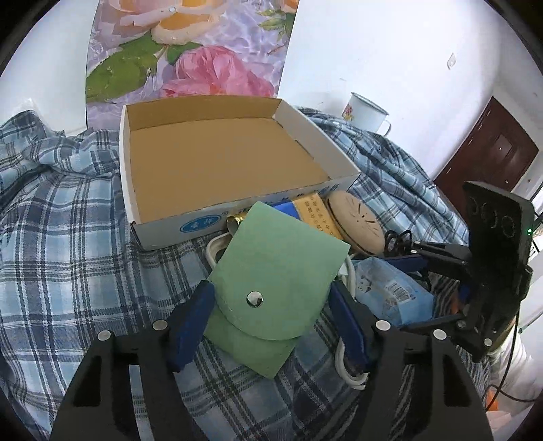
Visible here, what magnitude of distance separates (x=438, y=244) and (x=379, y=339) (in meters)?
0.20

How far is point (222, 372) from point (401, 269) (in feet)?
0.60

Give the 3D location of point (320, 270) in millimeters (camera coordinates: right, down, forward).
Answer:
(28, 24, 115)

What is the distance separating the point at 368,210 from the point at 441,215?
0.26 metres

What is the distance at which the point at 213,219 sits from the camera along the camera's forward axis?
5.67 inches

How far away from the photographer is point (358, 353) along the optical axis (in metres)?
0.07

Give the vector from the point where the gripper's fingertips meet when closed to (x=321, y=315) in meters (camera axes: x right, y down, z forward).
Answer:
(0.040, 0.034, 0.021)

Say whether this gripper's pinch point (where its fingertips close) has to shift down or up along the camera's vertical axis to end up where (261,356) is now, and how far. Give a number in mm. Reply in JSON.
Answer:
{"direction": "down", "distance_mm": 39}

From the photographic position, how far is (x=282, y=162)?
25.2cm

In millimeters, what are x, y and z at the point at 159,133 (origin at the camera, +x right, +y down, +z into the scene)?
(-139, -119, 212)

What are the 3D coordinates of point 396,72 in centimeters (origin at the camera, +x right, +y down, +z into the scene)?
(42.1, -52.5, 45.4)

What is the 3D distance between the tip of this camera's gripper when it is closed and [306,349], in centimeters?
5.8

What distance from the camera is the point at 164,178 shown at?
17.9 cm

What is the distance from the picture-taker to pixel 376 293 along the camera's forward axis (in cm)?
14.0

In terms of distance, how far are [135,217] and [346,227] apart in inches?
6.50

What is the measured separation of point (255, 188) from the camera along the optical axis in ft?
0.69

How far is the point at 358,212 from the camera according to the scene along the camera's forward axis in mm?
211

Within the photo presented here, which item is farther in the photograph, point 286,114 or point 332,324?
point 286,114

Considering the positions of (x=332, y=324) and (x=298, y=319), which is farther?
(x=332, y=324)

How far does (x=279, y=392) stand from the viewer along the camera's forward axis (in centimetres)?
10.2

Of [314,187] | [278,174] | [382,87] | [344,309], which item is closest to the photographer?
[344,309]

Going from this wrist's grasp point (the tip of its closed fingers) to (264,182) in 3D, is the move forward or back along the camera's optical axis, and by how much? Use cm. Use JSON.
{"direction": "forward", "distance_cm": 8.9}

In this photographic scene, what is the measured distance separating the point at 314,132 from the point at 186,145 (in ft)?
0.56

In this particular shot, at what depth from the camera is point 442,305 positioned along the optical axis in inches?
7.29

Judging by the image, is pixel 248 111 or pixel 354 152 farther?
pixel 354 152

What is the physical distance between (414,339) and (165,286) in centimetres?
15.0

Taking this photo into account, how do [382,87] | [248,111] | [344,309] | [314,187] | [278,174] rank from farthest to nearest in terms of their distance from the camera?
[382,87] → [248,111] → [278,174] → [314,187] → [344,309]
